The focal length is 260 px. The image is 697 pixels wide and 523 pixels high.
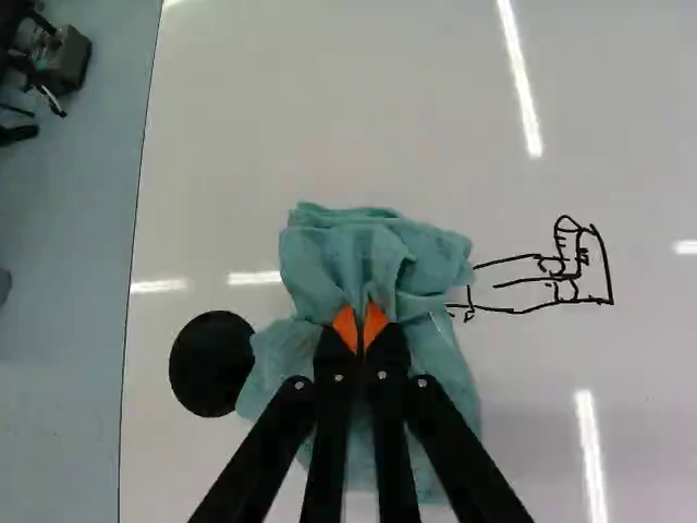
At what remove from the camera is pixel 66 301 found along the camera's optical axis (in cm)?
120.8

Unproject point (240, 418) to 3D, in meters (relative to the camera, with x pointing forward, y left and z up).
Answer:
(0.198, 0.091, -0.113)

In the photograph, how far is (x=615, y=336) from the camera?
171 millimetres

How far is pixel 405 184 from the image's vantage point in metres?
0.217

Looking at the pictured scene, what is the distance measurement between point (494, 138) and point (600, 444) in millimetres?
228

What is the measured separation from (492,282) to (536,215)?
0.206 feet

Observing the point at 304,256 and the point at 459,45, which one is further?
the point at 459,45

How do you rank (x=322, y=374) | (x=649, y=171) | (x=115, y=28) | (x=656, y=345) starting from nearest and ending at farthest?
(x=322, y=374)
(x=656, y=345)
(x=649, y=171)
(x=115, y=28)

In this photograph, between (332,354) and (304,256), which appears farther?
(304,256)

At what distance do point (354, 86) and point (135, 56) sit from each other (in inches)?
80.93

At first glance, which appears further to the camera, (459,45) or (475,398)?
(459,45)

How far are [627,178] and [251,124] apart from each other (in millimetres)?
320

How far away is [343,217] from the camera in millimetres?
213

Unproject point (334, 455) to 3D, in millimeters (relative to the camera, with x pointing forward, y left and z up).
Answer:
(93, 9, -66)

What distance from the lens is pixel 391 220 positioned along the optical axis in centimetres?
20.4

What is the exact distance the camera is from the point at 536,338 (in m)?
0.179

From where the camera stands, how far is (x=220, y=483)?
85 mm

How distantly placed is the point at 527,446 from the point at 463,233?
5.87 inches

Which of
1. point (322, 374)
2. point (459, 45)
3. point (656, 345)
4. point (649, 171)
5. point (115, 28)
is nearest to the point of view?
point (322, 374)

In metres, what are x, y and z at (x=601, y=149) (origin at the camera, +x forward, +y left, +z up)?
(0.198, -0.189, 0.095)

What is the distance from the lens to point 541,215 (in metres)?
0.196

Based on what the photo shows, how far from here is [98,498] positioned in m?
1.008

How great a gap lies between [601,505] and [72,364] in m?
1.774
